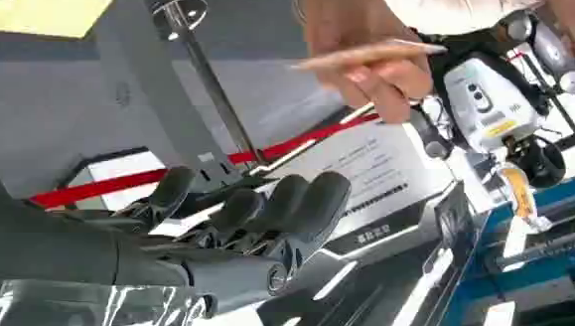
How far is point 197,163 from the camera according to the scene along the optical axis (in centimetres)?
137.2

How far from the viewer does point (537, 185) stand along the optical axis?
70.65 inches

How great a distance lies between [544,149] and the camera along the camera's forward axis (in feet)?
5.710

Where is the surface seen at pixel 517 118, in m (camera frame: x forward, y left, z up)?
(1.642, -0.844, 0.165)

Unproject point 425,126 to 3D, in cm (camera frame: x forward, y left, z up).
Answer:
(188.6, -58.6, 15.8)

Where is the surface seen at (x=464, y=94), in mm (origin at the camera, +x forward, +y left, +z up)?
(1702, -677, 265)

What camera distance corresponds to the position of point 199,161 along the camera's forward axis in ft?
4.525

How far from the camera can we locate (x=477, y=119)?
170.0 centimetres

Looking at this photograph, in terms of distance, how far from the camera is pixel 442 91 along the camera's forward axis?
1.777 metres

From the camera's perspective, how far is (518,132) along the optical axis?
169.2 cm

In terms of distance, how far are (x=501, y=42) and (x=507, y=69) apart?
10.4 centimetres

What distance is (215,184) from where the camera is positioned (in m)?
1.390

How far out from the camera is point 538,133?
68.22 inches
